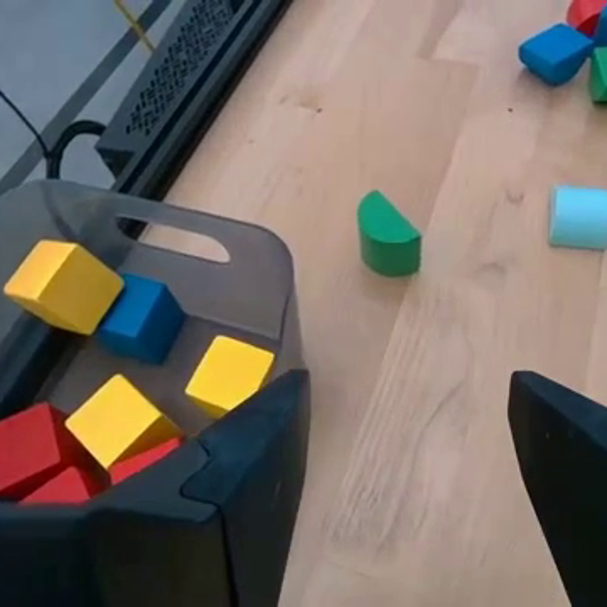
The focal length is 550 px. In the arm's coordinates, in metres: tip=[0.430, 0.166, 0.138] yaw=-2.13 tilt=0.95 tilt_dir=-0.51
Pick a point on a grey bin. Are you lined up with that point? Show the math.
Grey bin: pixel (238, 277)
Spot straight below the gripper: (408, 544)
Offset right in the picture ~ -0.070 m
Offset up in the picture ~ 0.100 m
Picture right, in the arm's axes = (cos(yaw), sin(yaw)) = (cos(-2.13), sin(-2.13)) = (-0.531, -0.848)
Picture up, in the arm's axes = (-sin(yaw), cos(yaw)) = (0.848, -0.531)
Move = offset right * picture right + offset up * picture up = -0.070 * (-0.531, -0.848) + 0.100 * (0.848, -0.531) = (0.122, 0.006) m
New position = tip + move = (0.430, 0.166) + (0.122, 0.006) = (0.552, 0.172) m
Length of the move = sqrt(0.122**2 + 0.006**2) = 0.122 m
Lined up (within 0.02 m)? 0.122 >= 0.02, so no
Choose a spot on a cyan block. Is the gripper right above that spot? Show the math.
Cyan block: pixel (582, 218)
Spot straight below the gripper: (408, 544)
Offset right in the picture ~ 0.097 m
Offset up in the picture ~ 0.150 m
Picture right, in the arm's axes = (cos(yaw), sin(yaw)) = (cos(-2.13), sin(-2.13)) = (-0.531, -0.848)
Picture up, in the arm's axes = (-sin(yaw), cos(yaw)) = (0.848, -0.531)
Move = offset right * picture right + offset up * picture up = 0.097 * (-0.531, -0.848) + 0.150 * (0.848, -0.531) = (0.076, -0.162) m
New position = tip + move = (0.430, 0.166) + (0.076, -0.162) = (0.506, 0.004) m
Length of the move = sqrt(0.076**2 + (-0.162)**2) = 0.179 m
Lined up (within 0.02 m)? 0.179 >= 0.02, so no
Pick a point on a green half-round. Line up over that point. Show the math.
Green half-round: pixel (390, 235)
Spot straight below the gripper: (408, 544)
Offset right in the picture ~ -0.003 m
Offset up in the picture ~ 0.134 m
Picture right, in the arm's axes = (cos(yaw), sin(yaw)) = (cos(-2.13), sin(-2.13)) = (-0.531, -0.848)
Picture up, in the arm's axes = (-sin(yaw), cos(yaw)) = (0.848, -0.531)
Move = offset right * picture right + offset up * picture up = -0.003 * (-0.531, -0.848) + 0.134 * (0.848, -0.531) = (0.115, -0.069) m
New position = tip + move = (0.430, 0.166) + (0.115, -0.069) = (0.545, 0.097) m
Length of the move = sqrt(0.115**2 + (-0.069)**2) = 0.134 m
Lined up before moving (within 0.02 m)? 0.134 >= 0.02, so no
